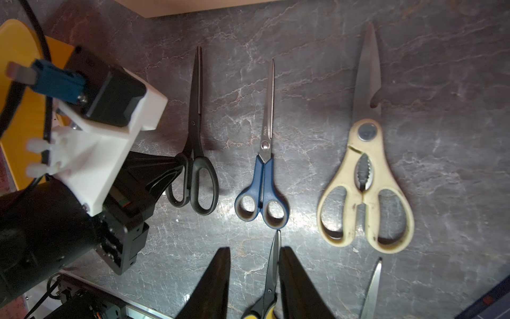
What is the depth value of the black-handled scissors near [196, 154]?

8.7 inches

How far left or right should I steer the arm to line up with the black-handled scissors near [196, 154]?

2.7 inches to the left

